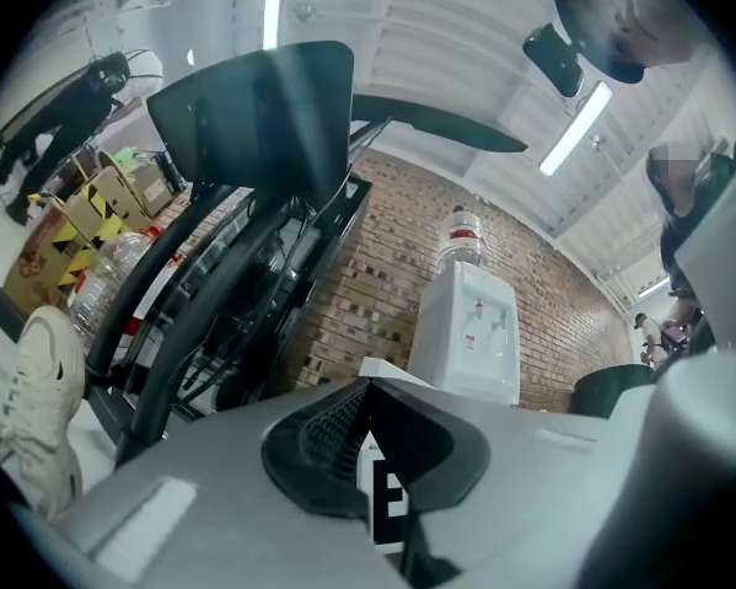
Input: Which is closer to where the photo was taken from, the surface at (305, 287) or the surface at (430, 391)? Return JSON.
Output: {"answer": "surface at (430, 391)"}
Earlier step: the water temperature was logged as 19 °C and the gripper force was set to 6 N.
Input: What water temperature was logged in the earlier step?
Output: The water temperature was logged as 19 °C.
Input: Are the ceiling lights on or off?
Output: Switched on
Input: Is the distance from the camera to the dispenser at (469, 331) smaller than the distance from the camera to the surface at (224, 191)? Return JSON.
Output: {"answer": false}
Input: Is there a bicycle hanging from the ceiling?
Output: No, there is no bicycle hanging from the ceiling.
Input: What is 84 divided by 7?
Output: 84 divided by 7 is 12.
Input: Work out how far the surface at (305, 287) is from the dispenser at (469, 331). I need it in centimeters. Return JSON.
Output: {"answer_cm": 49.3}
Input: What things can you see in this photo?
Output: There is a white machine with a large bottle by a brick wall, a black chair, cardboard boxes, a pale shoe, ceiling lights and some people.
